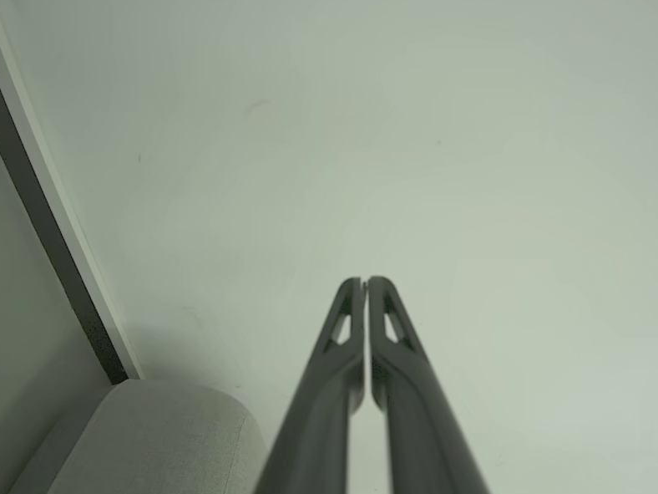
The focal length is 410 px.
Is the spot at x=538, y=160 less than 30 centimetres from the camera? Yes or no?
no
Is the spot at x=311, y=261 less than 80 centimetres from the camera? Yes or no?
yes
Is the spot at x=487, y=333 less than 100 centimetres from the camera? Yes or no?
yes
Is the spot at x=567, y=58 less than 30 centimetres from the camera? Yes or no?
no
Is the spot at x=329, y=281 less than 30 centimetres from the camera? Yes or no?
no
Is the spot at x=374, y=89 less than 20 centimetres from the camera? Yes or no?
no
